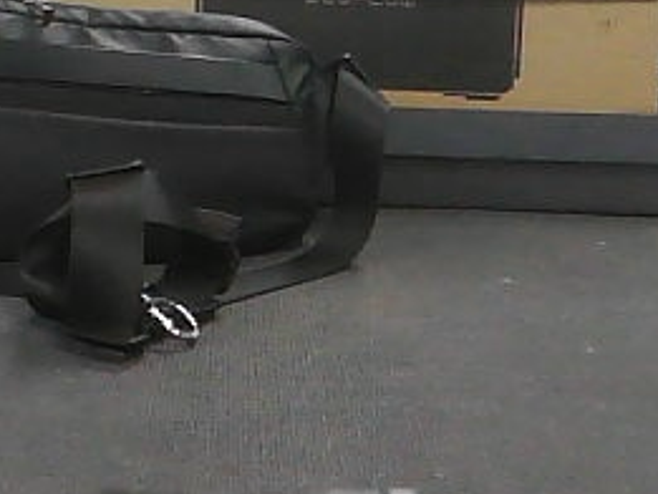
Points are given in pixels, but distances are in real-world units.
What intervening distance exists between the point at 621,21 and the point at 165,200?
40.2 centimetres

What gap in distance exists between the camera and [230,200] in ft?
2.52

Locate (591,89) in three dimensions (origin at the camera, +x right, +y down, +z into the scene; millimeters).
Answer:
(188, -114, 924)

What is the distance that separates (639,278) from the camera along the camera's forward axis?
2.586 feet

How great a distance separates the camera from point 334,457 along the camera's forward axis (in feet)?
1.73

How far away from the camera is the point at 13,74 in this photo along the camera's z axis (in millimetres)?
728

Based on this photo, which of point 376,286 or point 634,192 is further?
point 634,192

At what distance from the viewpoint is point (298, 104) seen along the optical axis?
0.78 meters

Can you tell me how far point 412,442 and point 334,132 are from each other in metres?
0.28

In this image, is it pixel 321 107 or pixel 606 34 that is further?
pixel 606 34

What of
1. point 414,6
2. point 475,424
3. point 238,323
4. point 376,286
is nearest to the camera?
point 475,424

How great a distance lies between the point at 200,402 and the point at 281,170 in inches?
9.37

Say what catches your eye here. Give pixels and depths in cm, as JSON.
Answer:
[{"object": "bag", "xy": [86, 137], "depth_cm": 73.6}]

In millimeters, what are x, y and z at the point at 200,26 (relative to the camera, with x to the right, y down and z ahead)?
(-81, -139, 781)

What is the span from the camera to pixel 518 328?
687mm

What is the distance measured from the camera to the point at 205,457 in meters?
0.52

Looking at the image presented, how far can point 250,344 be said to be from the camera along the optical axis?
64.6 centimetres

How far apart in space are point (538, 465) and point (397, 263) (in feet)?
0.91
